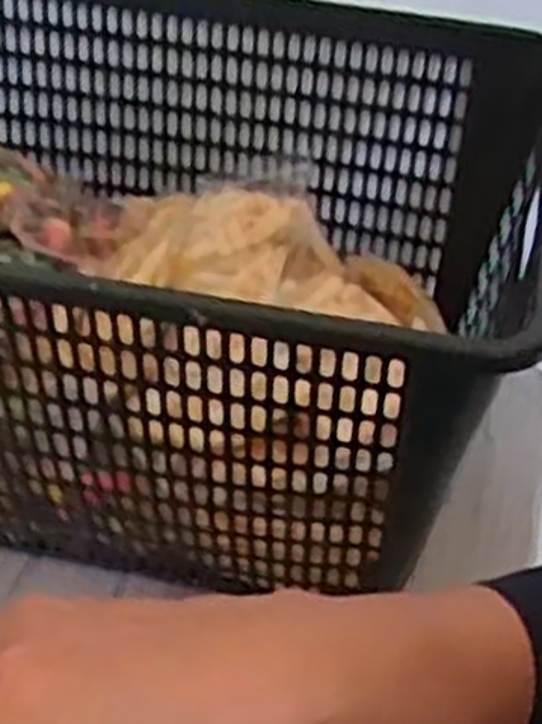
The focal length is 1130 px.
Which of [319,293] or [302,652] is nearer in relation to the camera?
[302,652]

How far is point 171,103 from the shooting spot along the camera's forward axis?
3.224ft

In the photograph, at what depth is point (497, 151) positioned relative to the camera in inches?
37.23

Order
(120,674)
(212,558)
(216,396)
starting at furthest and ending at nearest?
(212,558) → (216,396) → (120,674)

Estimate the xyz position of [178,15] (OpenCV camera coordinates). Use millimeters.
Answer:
(-74, -279, 940)

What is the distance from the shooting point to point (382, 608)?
36.9cm

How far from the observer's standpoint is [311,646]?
339mm

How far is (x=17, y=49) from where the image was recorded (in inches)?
38.70

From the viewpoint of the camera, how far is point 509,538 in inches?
39.66

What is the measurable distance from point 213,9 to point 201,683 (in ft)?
2.359

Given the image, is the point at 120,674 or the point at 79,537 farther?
the point at 79,537

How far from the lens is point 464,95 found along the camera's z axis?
3.022 feet

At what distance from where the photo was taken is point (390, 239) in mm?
1013

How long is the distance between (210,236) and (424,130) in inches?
8.24

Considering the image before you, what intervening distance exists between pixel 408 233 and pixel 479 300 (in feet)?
0.362

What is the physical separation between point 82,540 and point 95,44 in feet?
1.387

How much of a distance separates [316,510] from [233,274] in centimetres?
19.4

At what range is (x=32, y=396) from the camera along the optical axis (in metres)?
0.700

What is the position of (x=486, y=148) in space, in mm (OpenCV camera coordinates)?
(179, -176, 946)

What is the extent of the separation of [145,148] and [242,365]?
425mm

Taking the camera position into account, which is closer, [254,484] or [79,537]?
[254,484]

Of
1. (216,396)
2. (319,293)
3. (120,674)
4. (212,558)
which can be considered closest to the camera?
(120,674)

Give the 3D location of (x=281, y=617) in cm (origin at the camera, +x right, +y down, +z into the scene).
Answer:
(0.3, 7.7, 34.0)
